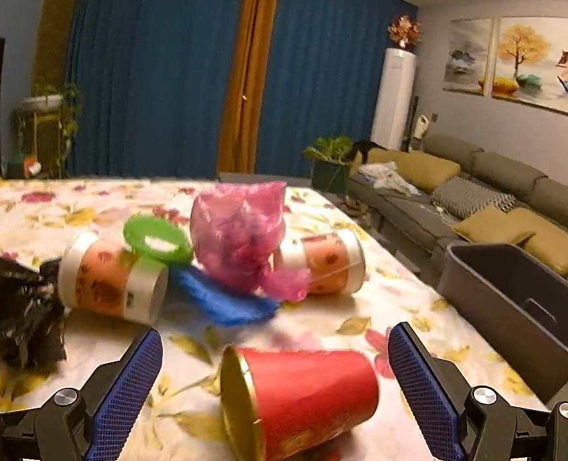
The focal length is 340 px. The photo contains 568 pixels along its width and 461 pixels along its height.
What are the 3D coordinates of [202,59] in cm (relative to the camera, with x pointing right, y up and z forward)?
(-74.9, 160.1, 273.5)

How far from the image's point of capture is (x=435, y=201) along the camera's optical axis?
2.244 m

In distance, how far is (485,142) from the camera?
2.323 metres

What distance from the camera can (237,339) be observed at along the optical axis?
0.825ft

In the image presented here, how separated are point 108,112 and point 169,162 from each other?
78.9 cm

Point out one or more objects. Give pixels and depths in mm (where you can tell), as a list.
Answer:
- black bag (8, 311): 186 mm
- bin (524, 305)
- blue scrap (220, 300): 258 mm
- red paper cup (307, 400): 141 mm
- green lid (157, 237): 237 mm

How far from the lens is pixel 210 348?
23.6 centimetres

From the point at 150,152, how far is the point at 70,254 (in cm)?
302.7

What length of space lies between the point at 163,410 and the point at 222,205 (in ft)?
0.583

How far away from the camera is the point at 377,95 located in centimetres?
324.4

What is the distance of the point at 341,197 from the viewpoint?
1.456 metres

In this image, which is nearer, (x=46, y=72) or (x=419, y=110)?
(x=46, y=72)

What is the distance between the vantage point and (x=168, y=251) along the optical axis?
9.63 inches

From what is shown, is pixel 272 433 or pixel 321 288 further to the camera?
pixel 321 288

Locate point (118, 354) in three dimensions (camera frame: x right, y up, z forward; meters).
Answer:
(-0.121, -0.090, 0.208)

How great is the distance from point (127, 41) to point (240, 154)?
5.276ft

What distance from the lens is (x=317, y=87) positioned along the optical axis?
309.6 cm

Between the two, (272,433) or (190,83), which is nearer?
(272,433)
